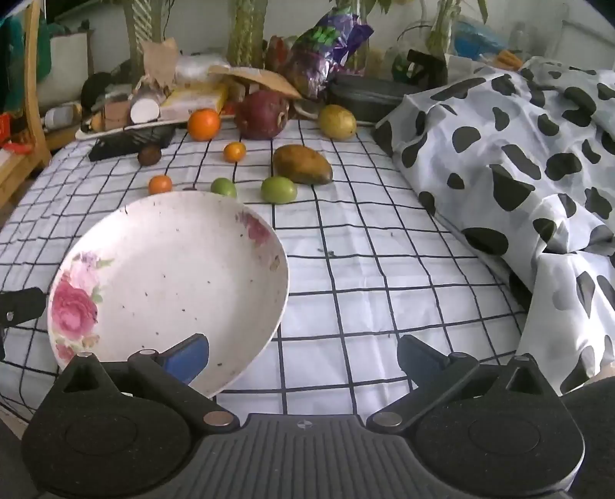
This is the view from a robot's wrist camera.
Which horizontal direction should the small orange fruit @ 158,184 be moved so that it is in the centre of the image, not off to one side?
Right
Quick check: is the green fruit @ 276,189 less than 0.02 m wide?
No
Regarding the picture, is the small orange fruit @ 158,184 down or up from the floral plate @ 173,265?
Up
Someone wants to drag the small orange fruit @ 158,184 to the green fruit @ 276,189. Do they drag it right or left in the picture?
Right
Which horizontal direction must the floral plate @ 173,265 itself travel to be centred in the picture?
Right
